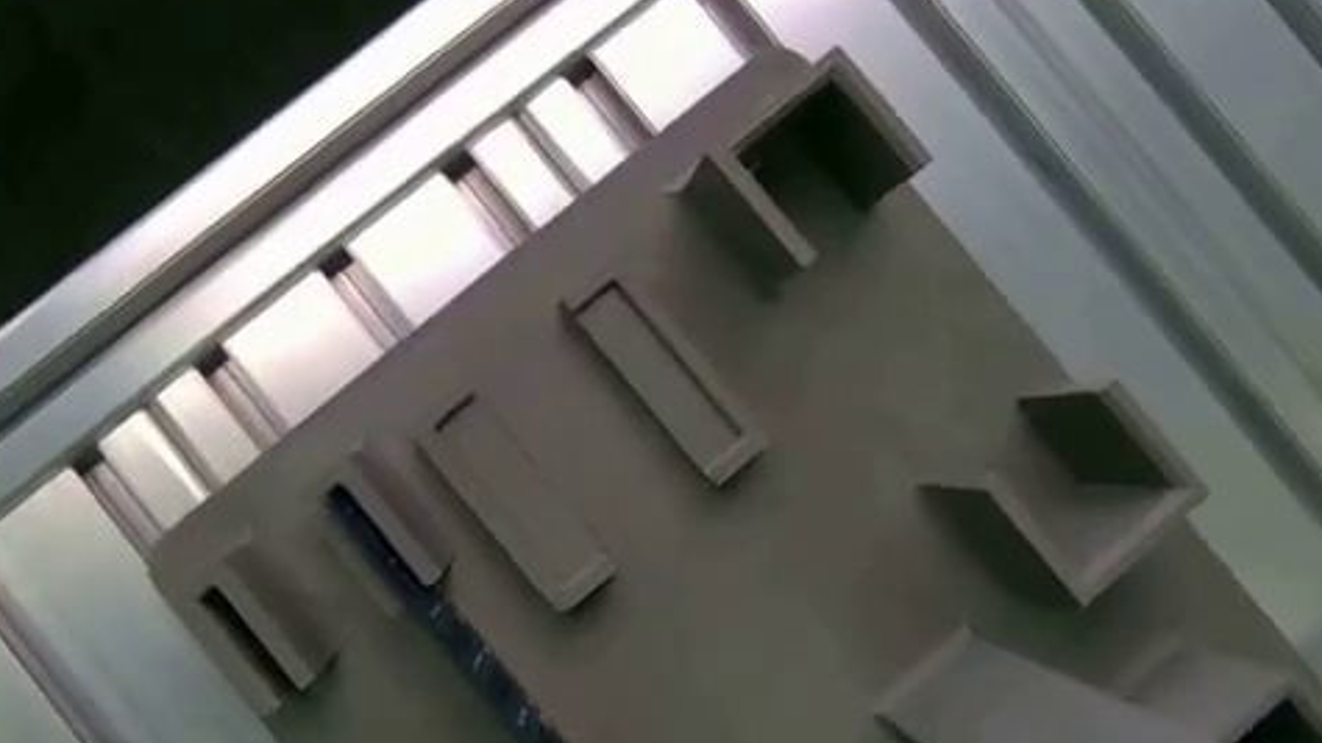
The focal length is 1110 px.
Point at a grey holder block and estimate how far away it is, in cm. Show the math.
Location: (1081, 499)
Endpoints: (988, 561), (1144, 421)
Size in pixels = sqrt((1144 - 988)^2 + (561 - 421)^2) = 210 px
Actual size: about 4.7 cm
Distance from the camera = focal length * actual size / size in pixels = 1110 * 4.7 / 210 = 24.8 cm
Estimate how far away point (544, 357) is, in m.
0.269
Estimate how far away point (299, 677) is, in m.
0.243
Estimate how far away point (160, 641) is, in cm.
27.0
